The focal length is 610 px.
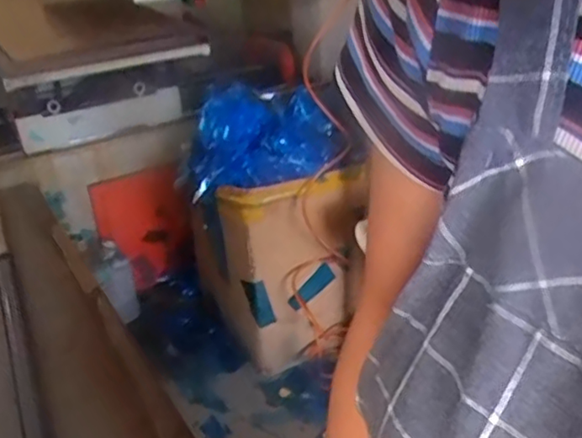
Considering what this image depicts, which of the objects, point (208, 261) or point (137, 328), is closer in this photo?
point (208, 261)

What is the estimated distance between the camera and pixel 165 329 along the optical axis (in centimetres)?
169.0

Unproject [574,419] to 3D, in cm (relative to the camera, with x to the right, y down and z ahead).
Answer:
(8.6, 6.0, 18.3)

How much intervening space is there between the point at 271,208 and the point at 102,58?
0.461 meters

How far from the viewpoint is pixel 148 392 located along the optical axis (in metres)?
0.603

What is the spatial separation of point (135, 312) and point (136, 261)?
147 mm

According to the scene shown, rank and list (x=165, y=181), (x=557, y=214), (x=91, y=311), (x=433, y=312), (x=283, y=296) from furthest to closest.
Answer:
(x=165, y=181), (x=283, y=296), (x=91, y=311), (x=433, y=312), (x=557, y=214)

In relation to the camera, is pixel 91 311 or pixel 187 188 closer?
pixel 91 311

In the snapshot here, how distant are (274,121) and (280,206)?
0.788 feet

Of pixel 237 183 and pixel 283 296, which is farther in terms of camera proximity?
pixel 283 296

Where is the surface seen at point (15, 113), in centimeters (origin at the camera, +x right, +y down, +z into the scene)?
(-59.6, -22.8, 131.2)

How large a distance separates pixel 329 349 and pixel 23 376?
3.486ft

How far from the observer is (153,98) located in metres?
1.486

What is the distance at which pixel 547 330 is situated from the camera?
0.618 feet

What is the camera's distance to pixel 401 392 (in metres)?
0.233

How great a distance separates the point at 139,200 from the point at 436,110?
57.85 inches

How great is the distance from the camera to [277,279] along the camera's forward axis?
1.440 meters

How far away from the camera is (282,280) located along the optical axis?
1.448m

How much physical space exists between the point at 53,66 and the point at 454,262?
1.043 m

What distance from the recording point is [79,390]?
603 mm

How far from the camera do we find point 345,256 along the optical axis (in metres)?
1.509

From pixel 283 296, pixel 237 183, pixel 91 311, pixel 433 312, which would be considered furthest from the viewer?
pixel 283 296

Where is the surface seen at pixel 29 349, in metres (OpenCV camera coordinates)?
(-0.277, 0.137, 0.641)
